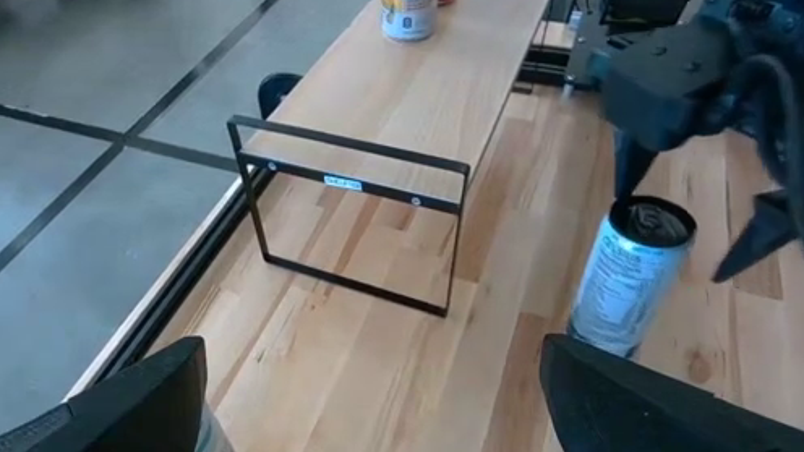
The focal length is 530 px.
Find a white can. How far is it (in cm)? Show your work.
Pixel: (419, 2)
Edge pixels: (383, 8), (436, 8)
Span in the image = 436 - 383 = 53 px
Physical span ≈ 5.4 cm
Depth = focal length · physical span / span in the image = 530 · 5.4 / 53 = 54.0 cm
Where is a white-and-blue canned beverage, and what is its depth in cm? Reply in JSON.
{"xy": [645, 232], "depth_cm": 34.1}
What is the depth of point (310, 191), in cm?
63.4
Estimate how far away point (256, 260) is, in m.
0.57
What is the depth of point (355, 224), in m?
0.59
